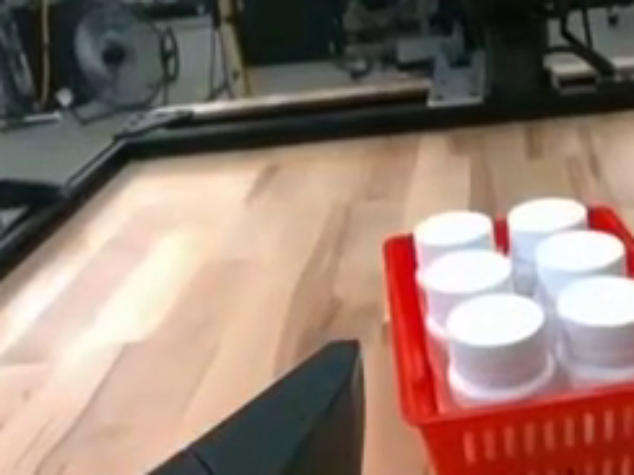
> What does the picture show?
It shows a wooden table with a red basket of white containers, seen from just behind a dark gripper.
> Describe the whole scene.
A red plastic basket holding white, round-topped containers sits on the right side of a wooden table. A dark gripper part reaches in from the bottom, and a black frame runs along the table's edges. Behind the table is a blurry workspace with a fan and other equipment.
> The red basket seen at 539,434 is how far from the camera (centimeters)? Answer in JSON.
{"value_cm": 30.4}
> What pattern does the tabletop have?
The tabletop has a wood-grain pattern of light and darker brown planks.
